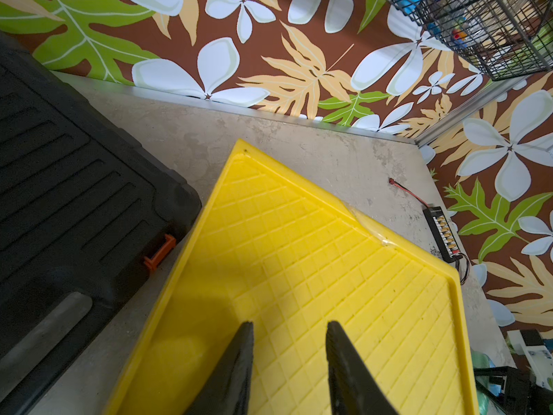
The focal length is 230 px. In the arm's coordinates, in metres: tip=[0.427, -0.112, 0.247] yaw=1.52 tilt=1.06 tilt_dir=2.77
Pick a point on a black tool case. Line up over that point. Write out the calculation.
Black tool case: pixel (74, 203)
Spot straight below the gripper: (281, 335)
Error right in the picture ≈ -0.132 m
Error up in the picture ≈ 0.094 m
Picture right, in the arm's axes = (cos(yaw), sin(yaw)) = (cos(1.52), sin(1.52)) = (0.051, 0.999)
Picture up, in the arm's axes = (-sin(yaw), cos(yaw)) = (-0.999, 0.051)
Move = error right * picture right + error up * picture up = -0.132 * (0.051, 0.999) + 0.094 * (-0.999, 0.051) = (-0.101, -0.127) m
New position = tip + move = (0.427, -0.112) + (-0.101, -0.127) = (0.326, -0.239) m
Distance to move = sqrt((-0.101)^2 + (-0.127)^2) = 0.162 m
Lined up before moving (within 0.02 m)? 0.162 >= 0.02, so no
